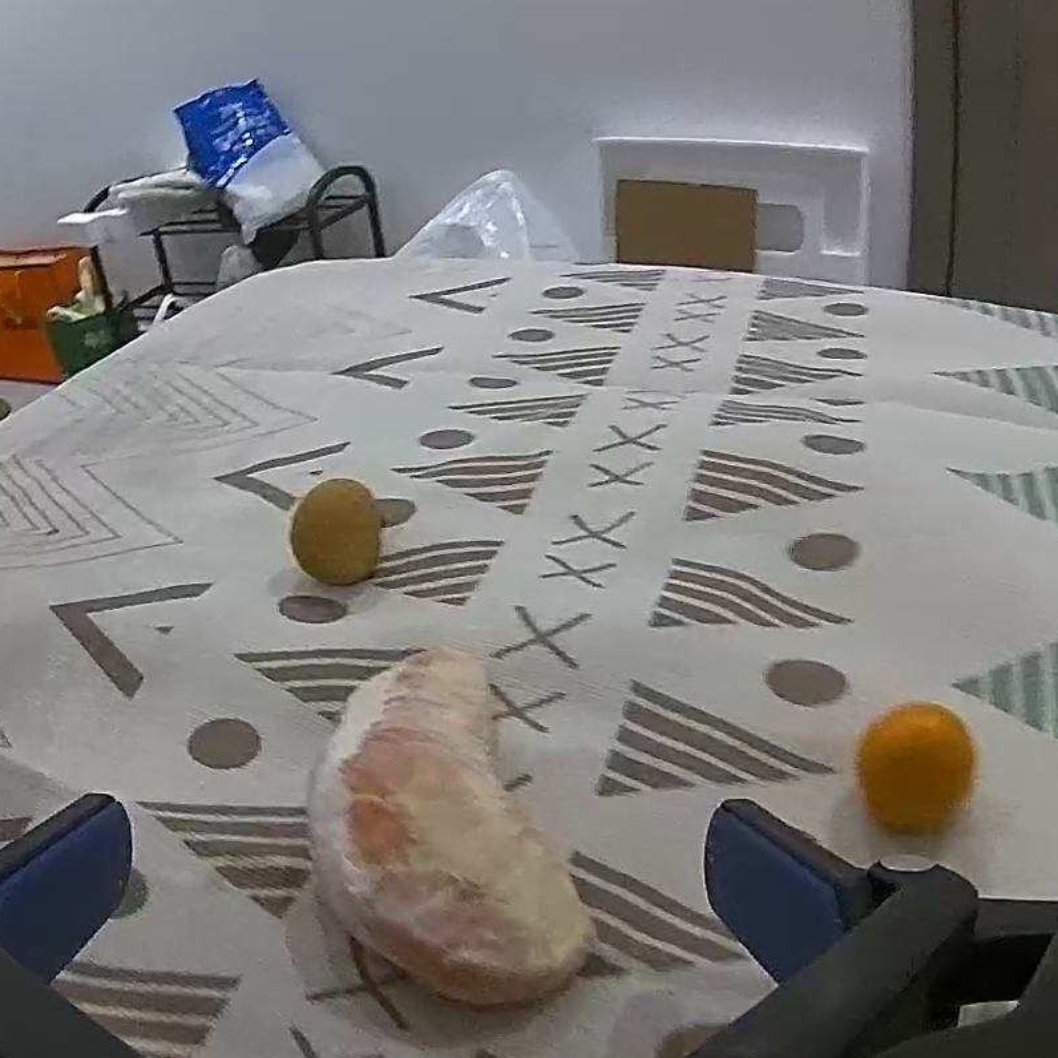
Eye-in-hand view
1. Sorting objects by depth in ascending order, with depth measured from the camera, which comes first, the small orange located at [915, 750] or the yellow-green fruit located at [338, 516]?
The small orange
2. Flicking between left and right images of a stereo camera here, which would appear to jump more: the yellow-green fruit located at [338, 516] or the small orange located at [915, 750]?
The small orange
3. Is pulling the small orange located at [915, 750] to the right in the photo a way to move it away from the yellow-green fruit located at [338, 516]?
Yes
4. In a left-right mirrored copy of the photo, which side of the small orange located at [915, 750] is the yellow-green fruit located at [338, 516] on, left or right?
Right
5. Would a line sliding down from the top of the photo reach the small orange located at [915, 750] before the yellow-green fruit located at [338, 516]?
No
